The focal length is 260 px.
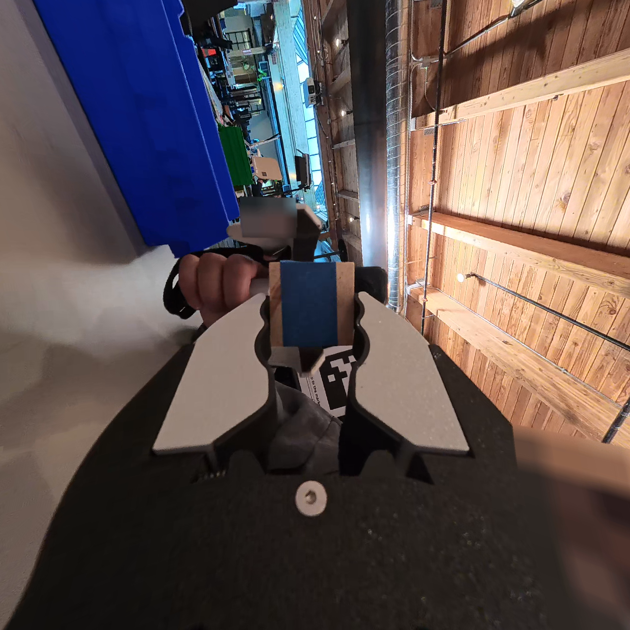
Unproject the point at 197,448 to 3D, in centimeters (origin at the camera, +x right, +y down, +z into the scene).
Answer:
(-2.7, 3.1, 6.1)

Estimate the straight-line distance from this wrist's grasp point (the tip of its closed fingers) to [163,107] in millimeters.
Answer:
264

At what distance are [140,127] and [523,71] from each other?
3.64 m

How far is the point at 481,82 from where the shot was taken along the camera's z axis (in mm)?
2855

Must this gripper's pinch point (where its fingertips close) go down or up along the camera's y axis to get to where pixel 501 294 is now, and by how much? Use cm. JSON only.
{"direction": "up", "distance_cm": 24.4}

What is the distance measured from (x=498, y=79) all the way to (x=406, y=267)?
7.647 feet

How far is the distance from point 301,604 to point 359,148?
183.23 inches

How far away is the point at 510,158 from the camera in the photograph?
2.75 m

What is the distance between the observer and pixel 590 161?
2097mm

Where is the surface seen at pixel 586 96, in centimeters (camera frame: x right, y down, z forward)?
(207.3, -166.9, 201.8)

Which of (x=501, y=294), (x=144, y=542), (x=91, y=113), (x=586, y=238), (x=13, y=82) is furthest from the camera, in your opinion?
(x=501, y=294)

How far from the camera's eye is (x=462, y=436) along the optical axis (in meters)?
0.06

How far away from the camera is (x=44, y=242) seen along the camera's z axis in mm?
175

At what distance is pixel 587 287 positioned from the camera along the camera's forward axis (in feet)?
7.63

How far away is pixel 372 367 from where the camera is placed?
83 mm

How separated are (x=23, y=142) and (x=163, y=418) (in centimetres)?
23.7

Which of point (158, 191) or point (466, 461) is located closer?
point (466, 461)

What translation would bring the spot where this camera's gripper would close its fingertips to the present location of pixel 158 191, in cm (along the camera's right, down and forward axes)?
(-16.9, -12.5, 14.5)

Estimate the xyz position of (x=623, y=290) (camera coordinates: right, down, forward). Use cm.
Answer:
(208.8, -16.5, 178.8)

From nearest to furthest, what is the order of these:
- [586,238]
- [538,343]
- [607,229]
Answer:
[607,229] → [586,238] → [538,343]

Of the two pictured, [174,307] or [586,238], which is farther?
[586,238]

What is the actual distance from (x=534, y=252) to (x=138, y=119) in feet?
9.81

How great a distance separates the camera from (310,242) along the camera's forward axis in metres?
0.17

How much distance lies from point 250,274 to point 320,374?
0.60m

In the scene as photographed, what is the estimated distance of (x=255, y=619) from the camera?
0.04 m

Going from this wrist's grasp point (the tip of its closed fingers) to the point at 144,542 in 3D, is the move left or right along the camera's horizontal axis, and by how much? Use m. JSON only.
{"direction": "left", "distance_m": 0.027}

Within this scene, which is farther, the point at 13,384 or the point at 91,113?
the point at 91,113
